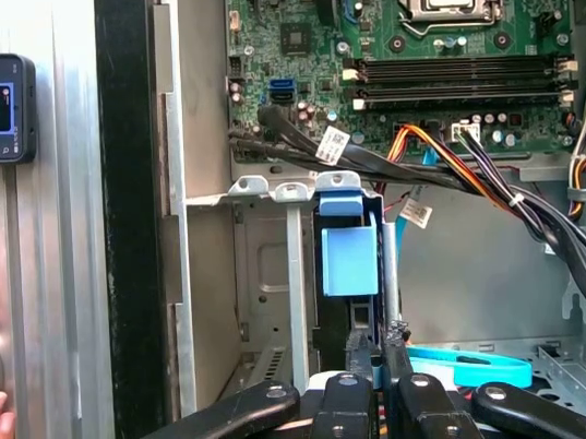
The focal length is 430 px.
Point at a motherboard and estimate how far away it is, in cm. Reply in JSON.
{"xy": [374, 23], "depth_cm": 30.4}
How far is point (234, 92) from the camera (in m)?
0.298
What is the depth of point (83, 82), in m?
0.320
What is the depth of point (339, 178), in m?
0.167
